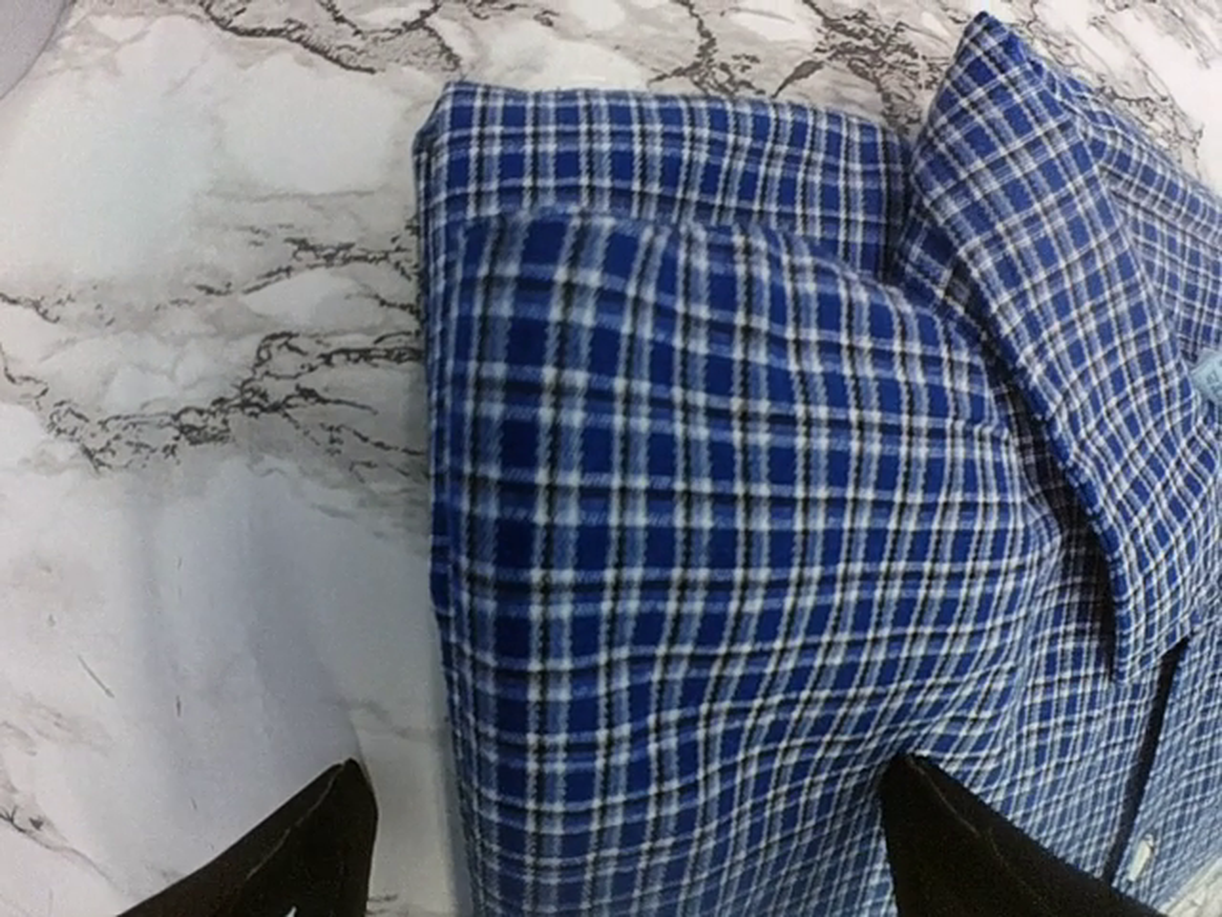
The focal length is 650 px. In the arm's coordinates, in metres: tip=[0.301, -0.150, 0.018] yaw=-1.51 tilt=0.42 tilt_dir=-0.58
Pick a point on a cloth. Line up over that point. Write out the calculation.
Cloth: at (825, 434)
Where the gripper would land: (629, 806)
Gap right in the picture ≈ 0.017 m
Gap up in the picture ≈ 0.059 m
Picture right, in the arm's axes = (cos(yaw), sin(yaw)) = (cos(-1.51), sin(-1.51)) = (0.061, -0.998)
Picture up, in the arm's axes = (-sin(yaw), cos(yaw)) = (0.998, 0.061)
Move = gap right × picture right + gap up × picture up = 0.017 × (0.061, -0.998) + 0.059 × (0.998, 0.061) = (0.060, -0.013) m
Target = tip + move = (0.301, -0.150) + (0.060, -0.013) = (0.361, -0.163) m
Length of the move = √(0.060² + (-0.013)²) = 0.061 m
Lined up before the move (within 0.02 m)? 0.061 ≥ 0.02, so no
